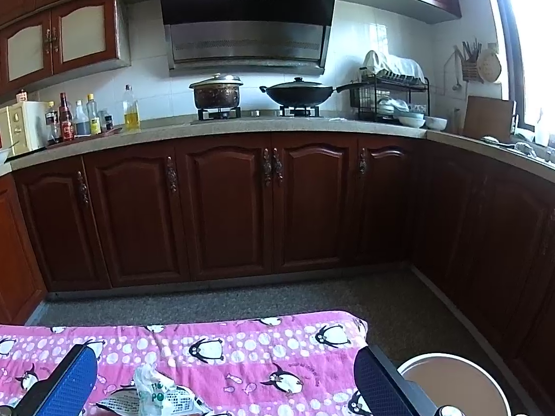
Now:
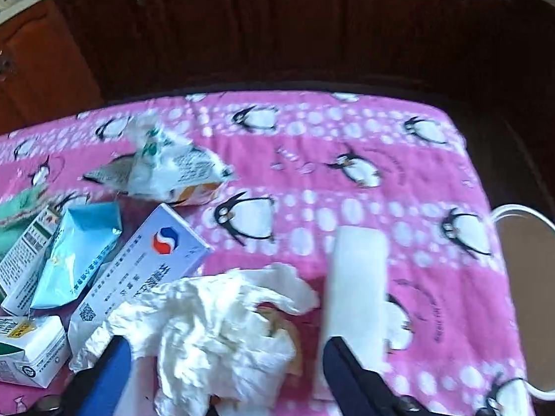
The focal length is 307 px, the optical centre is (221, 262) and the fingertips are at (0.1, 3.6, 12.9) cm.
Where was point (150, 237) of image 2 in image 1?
out of view
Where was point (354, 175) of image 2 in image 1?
[283, 387]
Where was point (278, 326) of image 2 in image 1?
out of view
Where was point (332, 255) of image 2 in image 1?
out of view
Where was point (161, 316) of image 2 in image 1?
out of view
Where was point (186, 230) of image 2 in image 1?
out of view
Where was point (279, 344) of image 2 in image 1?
out of view
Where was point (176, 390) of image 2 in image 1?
out of view
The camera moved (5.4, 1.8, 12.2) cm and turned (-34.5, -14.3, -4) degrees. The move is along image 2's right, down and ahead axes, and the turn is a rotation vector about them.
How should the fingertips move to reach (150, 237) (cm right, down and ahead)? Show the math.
Match in image 1: out of view, so can't triangulate
Depth by eye ≈ 19.7 cm
Right of the camera = (x − centre x) × depth ÷ focal length = (150 − 221) × 19.7 ÷ 307 = -4.6 cm
Down from the camera = (y − centre y) × depth ÷ focal length = (237 − 262) × 19.7 ÷ 307 = -1.6 cm
From the fingertips = (right, down, depth) − fingertips = (-4.6, -1.6, 19.7) − (0.1, 3.6, 12.9) = (-4.7, -5.2, 6.8) cm
Between the fingers? no
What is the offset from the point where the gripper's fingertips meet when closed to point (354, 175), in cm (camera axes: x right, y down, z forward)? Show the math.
Match in image 1: (283, 387)
Lens distortion: too large to triangulate
Depth by eye ≈ 24.8 cm
Right of the camera ≈ 11.9 cm
Down from the camera ≈ -7.8 cm
From the fingertips = (right, down, depth) − fingertips = (11.9, -7.8, 24.8) − (0.1, 3.6, 12.9) = (11.8, -11.4, 11.9) cm
Between the fingers? no
